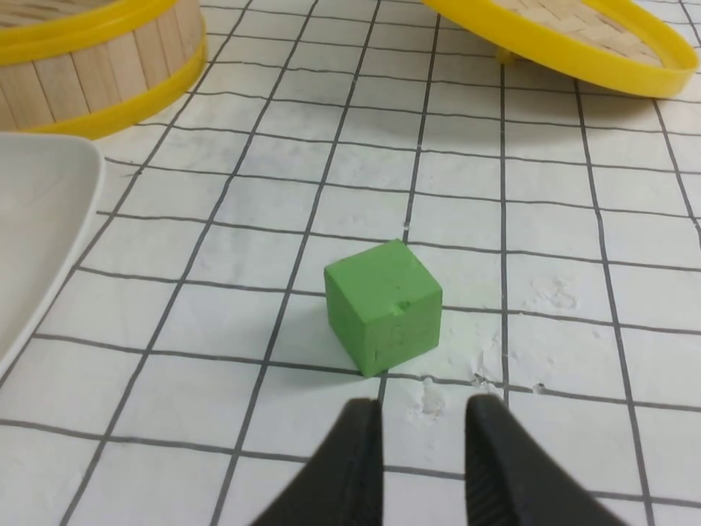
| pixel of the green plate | Green plate not visible. |
